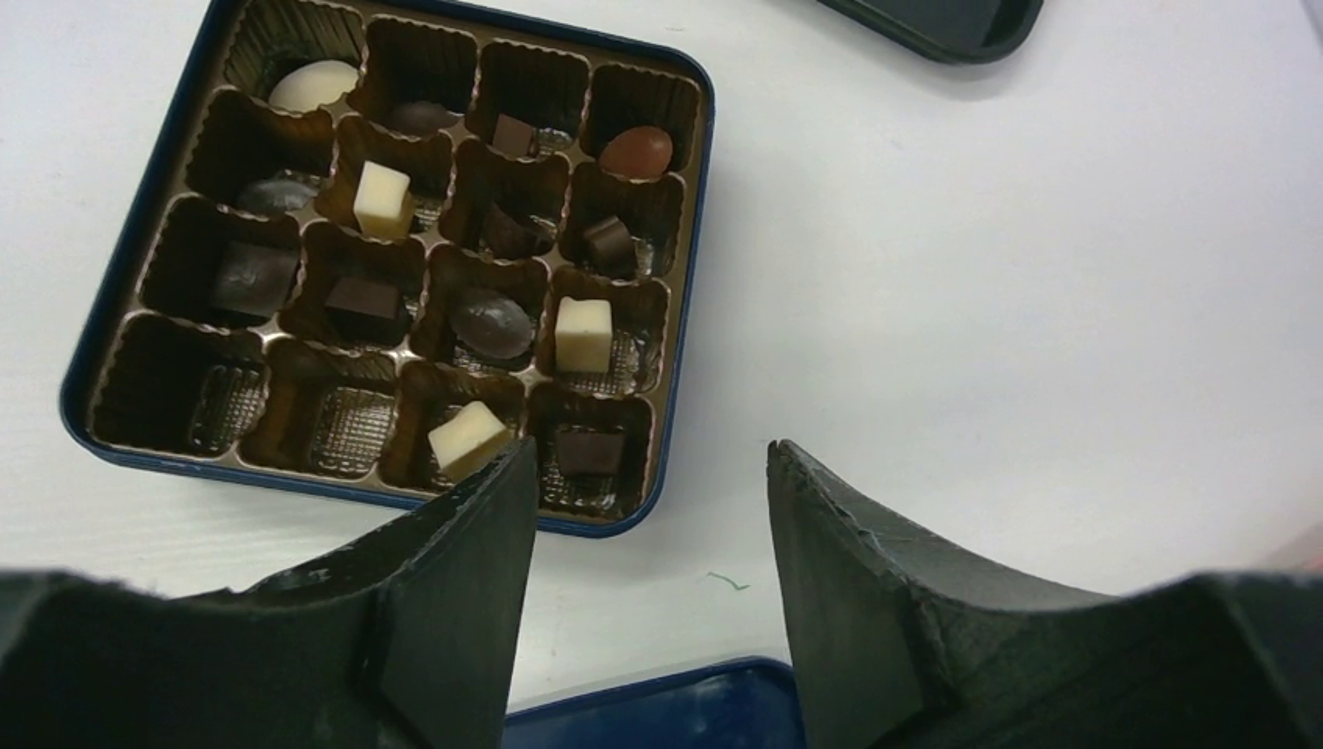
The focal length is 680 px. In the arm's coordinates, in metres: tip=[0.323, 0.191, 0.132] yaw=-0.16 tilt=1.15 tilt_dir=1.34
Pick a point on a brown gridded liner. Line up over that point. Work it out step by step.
Brown gridded liner: pixel (273, 398)
Where the gripper would land: (607, 495)
Error right in the image ~ -0.114 m
Error up in the image ~ 0.028 m
Image right, in the arm's axes = (cos(yaw), sin(yaw)) = (cos(-0.16), sin(-0.16)) = (0.987, -0.159)
Image up, in the arm's axes = (-sin(yaw), cos(yaw)) = (0.159, 0.987)
Move = error right * image right + error up * image up = -0.114 * (0.987, -0.159) + 0.028 * (0.159, 0.987) = (-0.108, 0.046) m
New position = tip + move = (0.323, 0.191) + (-0.108, 0.046) = (0.215, 0.237) m
Length of the move = sqrt((-0.108)**2 + 0.046**2) = 0.117 m
Lined up before moving (within 0.02 m)? 0.117 >= 0.02, so no
